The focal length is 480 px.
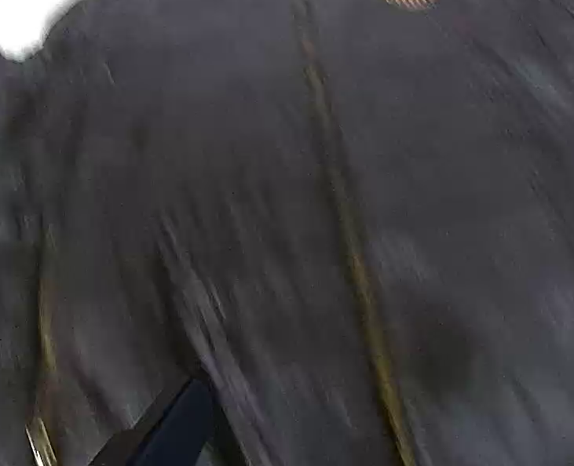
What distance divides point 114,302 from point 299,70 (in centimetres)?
18.9

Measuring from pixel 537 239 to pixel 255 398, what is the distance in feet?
0.505

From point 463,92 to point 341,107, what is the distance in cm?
7.7

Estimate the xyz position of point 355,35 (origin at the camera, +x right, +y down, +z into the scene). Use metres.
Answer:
(0.044, -0.143, 0.326)

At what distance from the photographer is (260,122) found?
290mm

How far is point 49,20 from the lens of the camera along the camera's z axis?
42.0 cm

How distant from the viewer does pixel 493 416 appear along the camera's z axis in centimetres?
17.5

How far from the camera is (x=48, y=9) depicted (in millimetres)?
503

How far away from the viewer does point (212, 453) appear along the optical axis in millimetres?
187

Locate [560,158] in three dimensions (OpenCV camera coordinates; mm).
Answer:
(157, -45, 245)

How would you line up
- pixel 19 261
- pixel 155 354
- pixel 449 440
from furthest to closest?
pixel 19 261 → pixel 155 354 → pixel 449 440

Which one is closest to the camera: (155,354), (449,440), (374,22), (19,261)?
(449,440)

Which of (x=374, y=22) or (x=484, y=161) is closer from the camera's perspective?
(x=484, y=161)

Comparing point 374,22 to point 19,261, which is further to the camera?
point 374,22

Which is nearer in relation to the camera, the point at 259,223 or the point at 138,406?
the point at 138,406

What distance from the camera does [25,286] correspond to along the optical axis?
9.91 inches

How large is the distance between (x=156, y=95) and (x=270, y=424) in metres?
0.236

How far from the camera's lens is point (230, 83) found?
12.52 inches

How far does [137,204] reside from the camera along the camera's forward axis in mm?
269

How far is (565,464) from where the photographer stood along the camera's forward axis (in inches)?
6.35

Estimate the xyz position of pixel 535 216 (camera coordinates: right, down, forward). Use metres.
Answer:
(0.125, -0.009, 0.220)

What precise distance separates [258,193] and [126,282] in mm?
85

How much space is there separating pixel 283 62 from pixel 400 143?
0.376 ft
